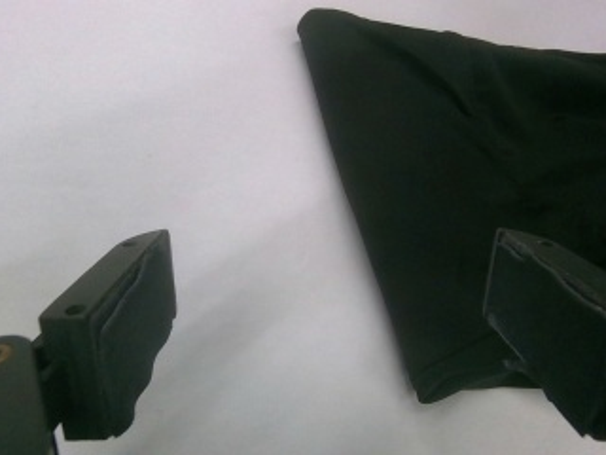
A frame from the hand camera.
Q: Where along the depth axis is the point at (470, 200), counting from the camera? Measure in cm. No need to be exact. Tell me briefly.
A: Roughly 20 cm from the viewpoint.
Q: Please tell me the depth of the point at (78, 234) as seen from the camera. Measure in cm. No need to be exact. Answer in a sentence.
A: Its depth is about 14 cm.
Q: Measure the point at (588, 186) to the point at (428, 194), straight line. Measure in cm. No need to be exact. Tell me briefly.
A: approx 10 cm
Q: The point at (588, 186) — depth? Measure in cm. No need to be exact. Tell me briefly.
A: Maybe 23 cm.
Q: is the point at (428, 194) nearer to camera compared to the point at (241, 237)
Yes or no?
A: No.
